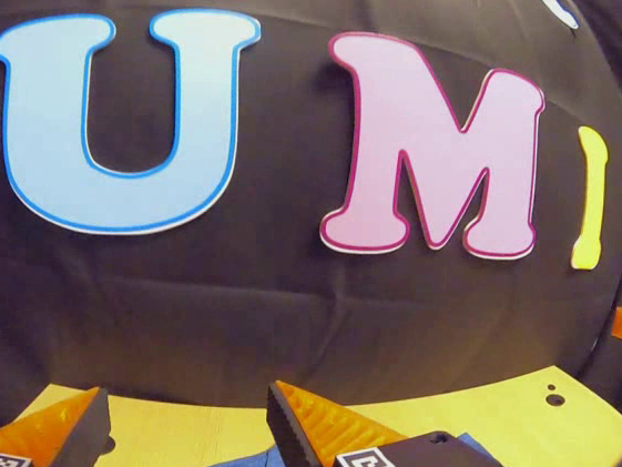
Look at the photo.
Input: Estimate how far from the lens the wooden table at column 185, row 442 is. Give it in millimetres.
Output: approximately 403 millimetres
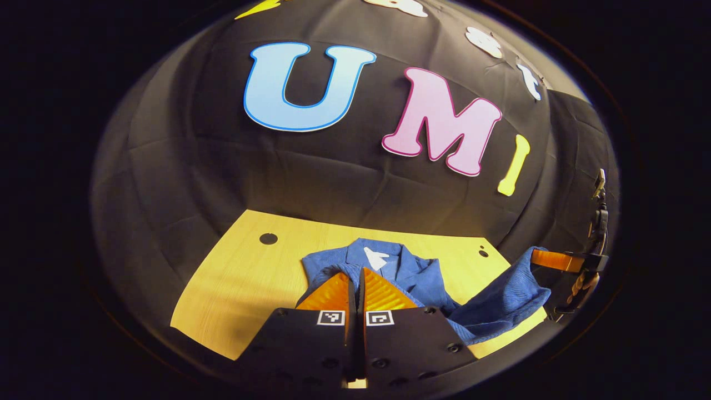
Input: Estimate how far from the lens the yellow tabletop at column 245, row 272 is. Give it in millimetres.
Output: approximately 332 millimetres
